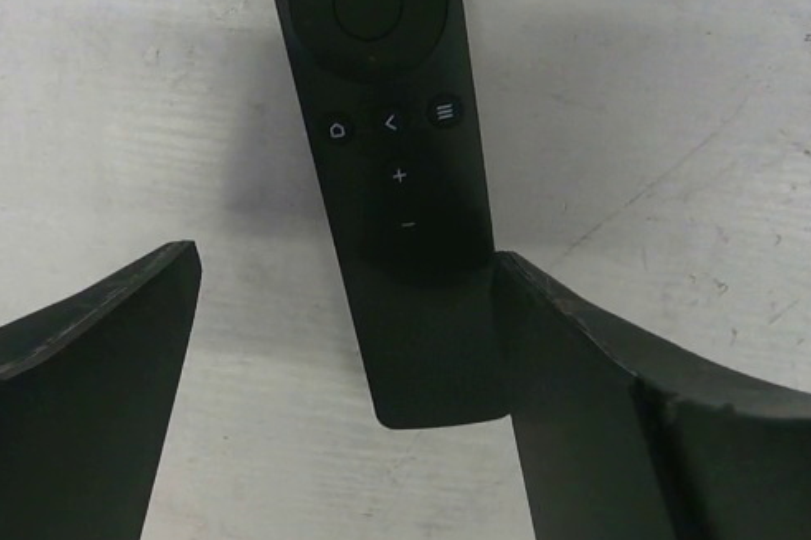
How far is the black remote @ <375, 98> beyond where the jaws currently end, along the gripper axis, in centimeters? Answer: 2.3 centimeters
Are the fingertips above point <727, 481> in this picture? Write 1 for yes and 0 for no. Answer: 1
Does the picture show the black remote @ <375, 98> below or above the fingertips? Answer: above
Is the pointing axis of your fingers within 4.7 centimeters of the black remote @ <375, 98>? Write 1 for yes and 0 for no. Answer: 1
